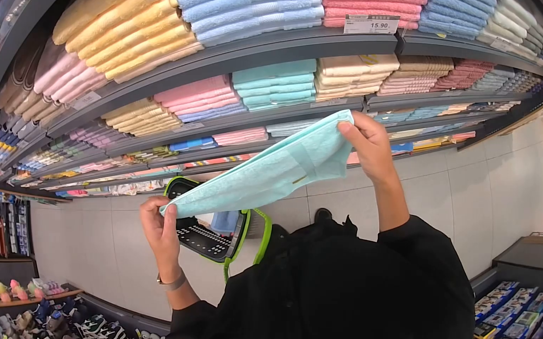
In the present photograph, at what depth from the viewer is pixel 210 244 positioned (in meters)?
1.189

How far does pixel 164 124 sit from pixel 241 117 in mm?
224

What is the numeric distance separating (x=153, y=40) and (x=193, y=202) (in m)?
0.277

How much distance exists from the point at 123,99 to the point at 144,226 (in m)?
0.285

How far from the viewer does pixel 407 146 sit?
1163 millimetres

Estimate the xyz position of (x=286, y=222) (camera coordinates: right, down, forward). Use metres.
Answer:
(0.107, 0.365, 1.461)

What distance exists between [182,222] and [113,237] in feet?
2.688

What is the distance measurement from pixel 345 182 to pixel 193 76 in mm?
1277

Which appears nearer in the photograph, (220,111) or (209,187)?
(209,187)

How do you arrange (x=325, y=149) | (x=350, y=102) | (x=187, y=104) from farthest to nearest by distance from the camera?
1. (x=350, y=102)
2. (x=187, y=104)
3. (x=325, y=149)

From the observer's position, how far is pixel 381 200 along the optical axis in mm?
331

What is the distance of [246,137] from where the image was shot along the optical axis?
0.795 meters

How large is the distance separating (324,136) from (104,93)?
434mm

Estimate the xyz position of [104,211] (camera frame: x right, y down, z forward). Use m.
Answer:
(-1.503, 0.407, 1.516)

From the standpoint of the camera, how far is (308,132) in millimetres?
293

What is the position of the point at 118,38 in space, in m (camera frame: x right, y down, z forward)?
(-0.227, -0.195, 0.219)

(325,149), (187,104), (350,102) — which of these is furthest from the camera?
(350,102)

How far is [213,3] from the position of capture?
8.56 inches

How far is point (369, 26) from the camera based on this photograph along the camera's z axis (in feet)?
0.867

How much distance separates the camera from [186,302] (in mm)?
352

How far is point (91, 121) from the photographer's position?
1.390 feet

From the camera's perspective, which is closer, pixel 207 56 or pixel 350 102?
pixel 207 56
